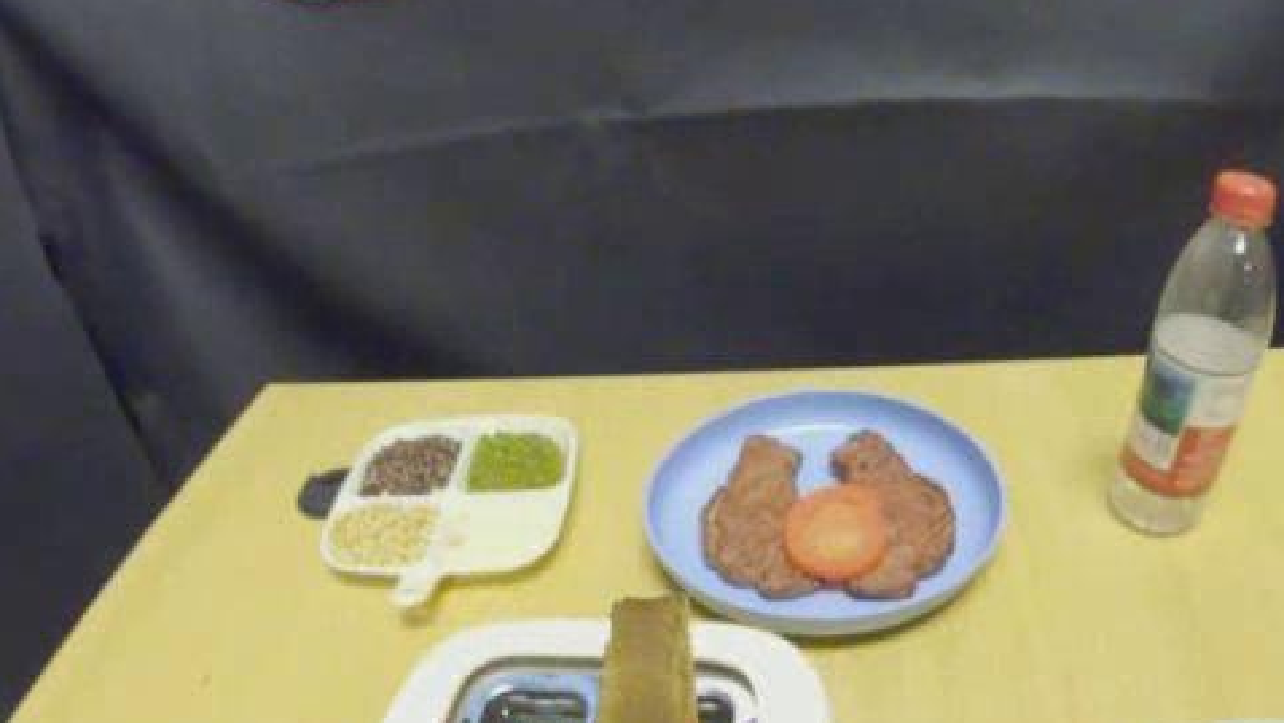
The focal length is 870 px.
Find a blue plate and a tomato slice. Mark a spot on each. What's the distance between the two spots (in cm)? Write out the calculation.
Blue plate: at (815, 423), depth ≈ 57.0 cm
Tomato slice: at (839, 530), depth ≈ 46.0 cm
Difference across the image ≈ 6.0 cm
Depth difference = 57.0 − 46.0 = 11.0 cm
Distance = √(difference across the image² + depth difference²) = √(6.0² + 11.0²) = 12.5 cm
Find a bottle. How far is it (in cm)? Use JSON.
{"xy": [1220, 280], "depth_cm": 36.3}
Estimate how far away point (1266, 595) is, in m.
0.383
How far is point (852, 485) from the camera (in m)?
0.508
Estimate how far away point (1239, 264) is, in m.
0.356
